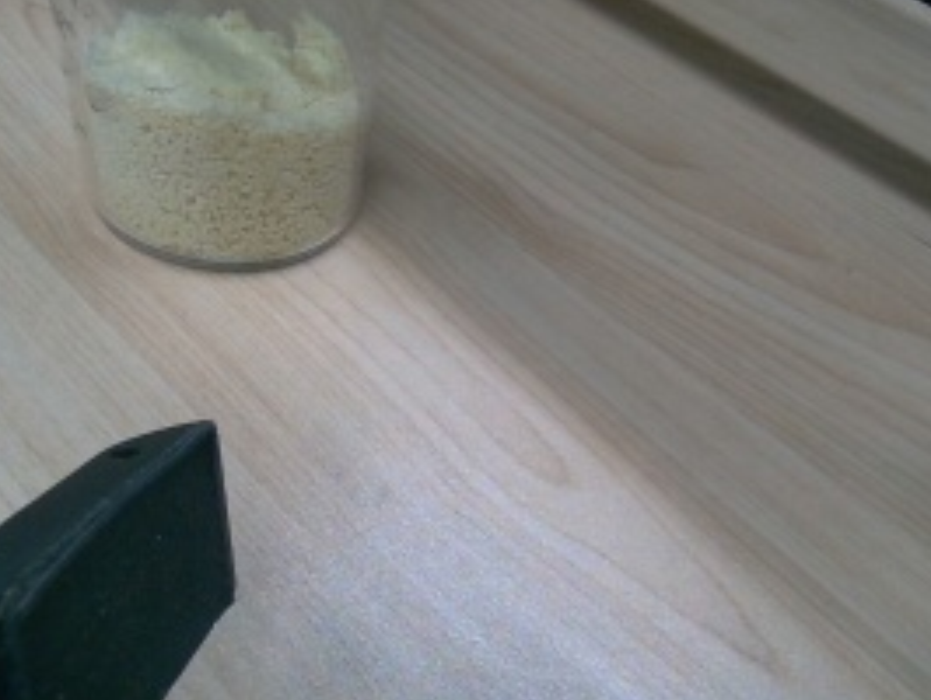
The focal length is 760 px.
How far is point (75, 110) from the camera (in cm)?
14.5
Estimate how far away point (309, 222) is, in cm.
16.0
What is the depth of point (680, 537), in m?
0.14
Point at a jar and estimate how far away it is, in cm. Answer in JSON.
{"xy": [218, 68], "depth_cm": 13.1}
